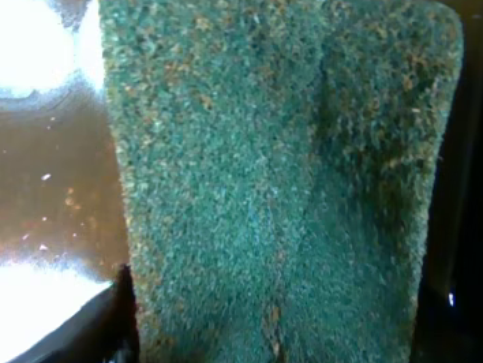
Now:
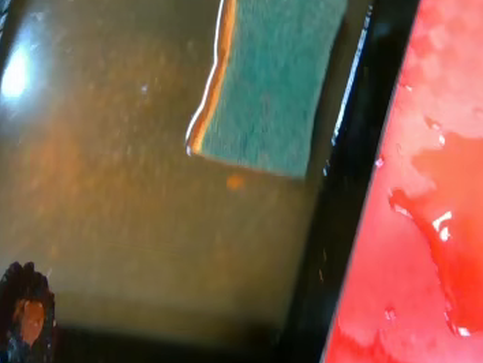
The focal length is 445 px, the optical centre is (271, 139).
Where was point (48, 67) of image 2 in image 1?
out of view
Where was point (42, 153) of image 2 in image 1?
out of view
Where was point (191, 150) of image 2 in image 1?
out of view
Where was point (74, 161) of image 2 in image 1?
out of view
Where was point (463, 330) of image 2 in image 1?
out of view
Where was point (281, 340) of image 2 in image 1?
out of view
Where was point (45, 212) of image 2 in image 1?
out of view
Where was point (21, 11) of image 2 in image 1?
out of view
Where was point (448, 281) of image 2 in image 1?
out of view
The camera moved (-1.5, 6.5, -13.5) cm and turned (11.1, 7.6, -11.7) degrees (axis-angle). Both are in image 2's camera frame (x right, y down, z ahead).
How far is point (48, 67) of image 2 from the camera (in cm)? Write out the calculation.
Same point in image 1: out of view, so can't triangulate
Depth ≈ 20.3 cm
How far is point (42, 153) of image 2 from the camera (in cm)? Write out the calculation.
Same point in image 1: out of view, so can't triangulate
Depth ≈ 20.5 cm
